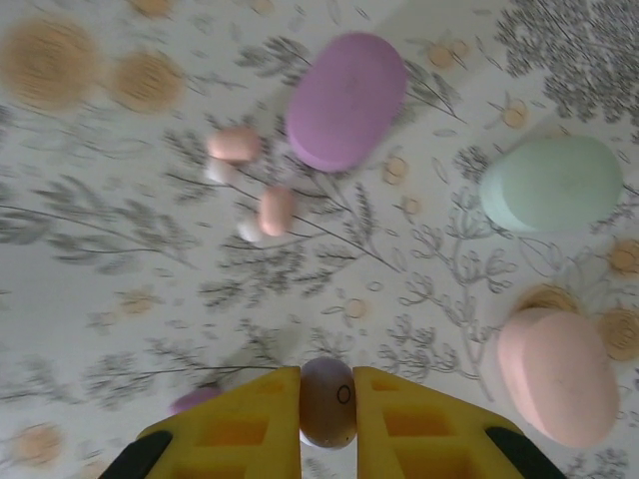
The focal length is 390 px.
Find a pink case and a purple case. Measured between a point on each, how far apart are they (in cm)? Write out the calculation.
Pink case: at (557, 373), depth ≈ 16.2 cm
Purple case: at (344, 105), depth ≈ 15.6 cm
Gap in the image plane ≈ 14.2 cm
Depth gap = 16.2 - 15.6 = 0.6 cm
Distance = √(gap in the image plane² + depth gap²) = √(14.2² + 0.6²) = 14.2 cm
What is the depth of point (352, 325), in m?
0.179
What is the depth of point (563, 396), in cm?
16.2
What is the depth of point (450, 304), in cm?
18.5
